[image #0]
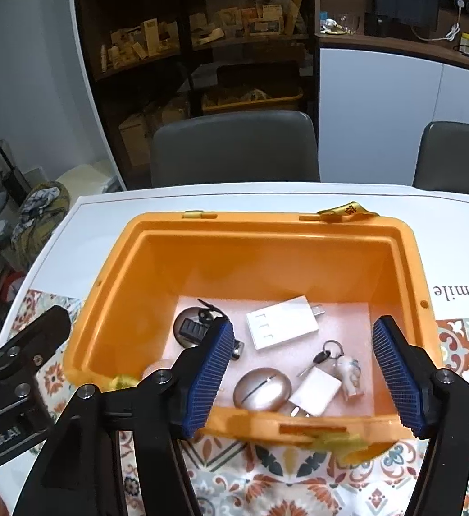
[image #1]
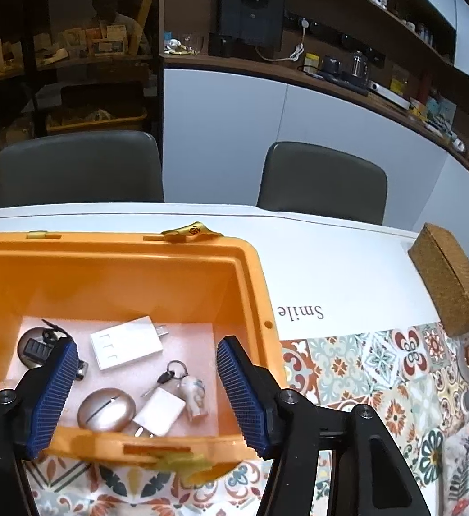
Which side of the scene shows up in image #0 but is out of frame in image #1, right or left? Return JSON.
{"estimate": "left"}

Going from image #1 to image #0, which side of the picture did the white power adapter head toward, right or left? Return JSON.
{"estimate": "right"}

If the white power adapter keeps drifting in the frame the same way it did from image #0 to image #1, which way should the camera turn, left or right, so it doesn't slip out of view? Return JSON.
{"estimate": "left"}

